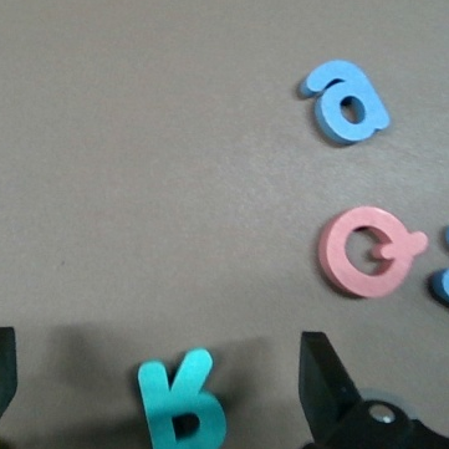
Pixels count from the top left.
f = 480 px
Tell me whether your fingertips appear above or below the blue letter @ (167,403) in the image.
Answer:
Above.
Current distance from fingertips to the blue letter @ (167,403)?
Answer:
0.6 inches.
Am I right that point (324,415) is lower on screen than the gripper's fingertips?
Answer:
Yes.
